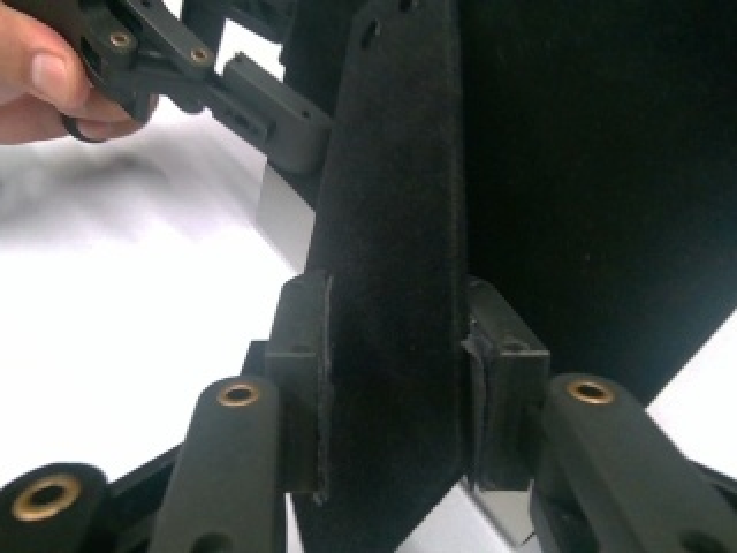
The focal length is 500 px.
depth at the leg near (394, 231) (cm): 9.0
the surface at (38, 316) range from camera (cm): 19.5
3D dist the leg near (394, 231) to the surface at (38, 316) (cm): 17.5
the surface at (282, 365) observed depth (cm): 7.0
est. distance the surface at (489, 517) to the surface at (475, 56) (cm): 11.8
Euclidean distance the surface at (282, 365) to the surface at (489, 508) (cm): 9.3
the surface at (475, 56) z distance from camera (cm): 12.2
